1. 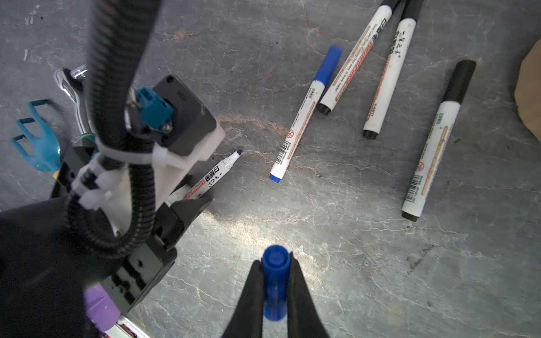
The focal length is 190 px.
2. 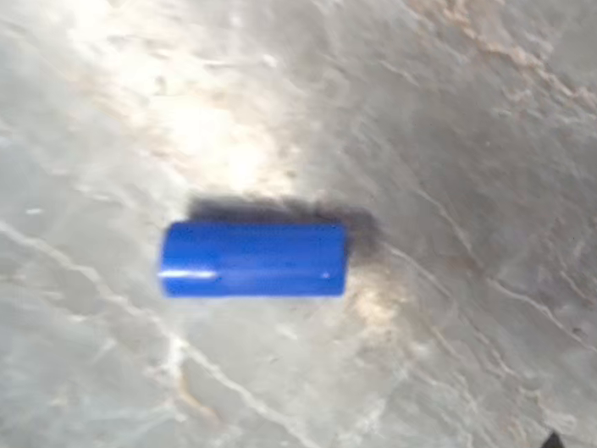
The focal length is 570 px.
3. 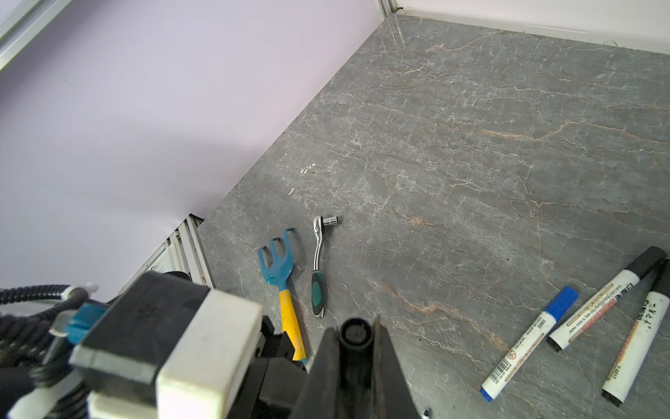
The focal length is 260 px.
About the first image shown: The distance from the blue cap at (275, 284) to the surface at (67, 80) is 34 cm.
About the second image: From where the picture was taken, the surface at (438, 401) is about 13 cm away.
